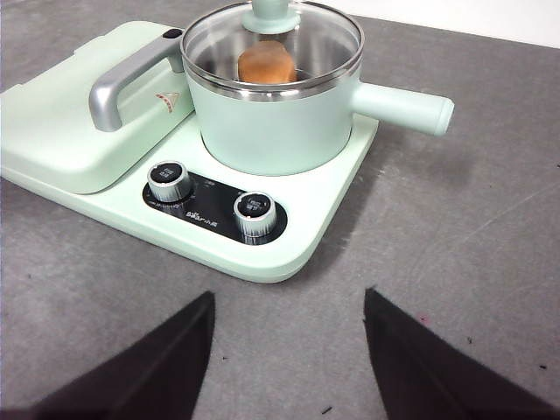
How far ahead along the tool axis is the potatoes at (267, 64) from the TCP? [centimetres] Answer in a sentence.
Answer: In the gripper's forward direction, the gap from the tips to the potatoes at (267, 64) measures 25.2 centimetres.
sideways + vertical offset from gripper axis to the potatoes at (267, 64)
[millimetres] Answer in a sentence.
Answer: In the tool frame, pointing the fingers straight at the potatoes at (267, 64) calls for a shift of 17 millimetres to the left and 65 millimetres up.
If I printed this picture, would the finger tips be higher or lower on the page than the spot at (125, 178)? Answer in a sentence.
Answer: In the picture, the finger tips appear lower than the spot at (125, 178).
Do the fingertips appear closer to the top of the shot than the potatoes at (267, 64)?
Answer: No.
